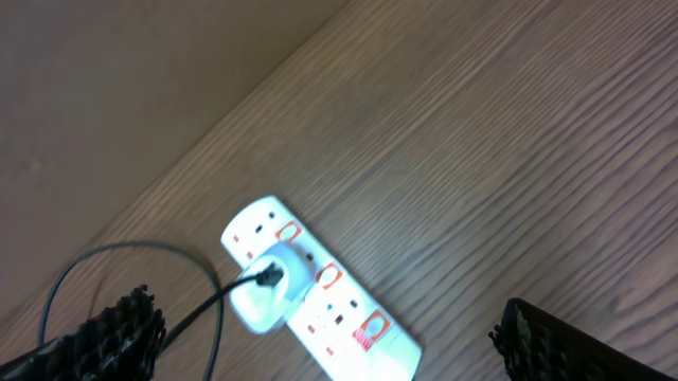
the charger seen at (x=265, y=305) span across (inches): 2.0
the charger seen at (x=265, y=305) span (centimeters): 7.2
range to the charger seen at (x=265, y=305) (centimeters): 26.8
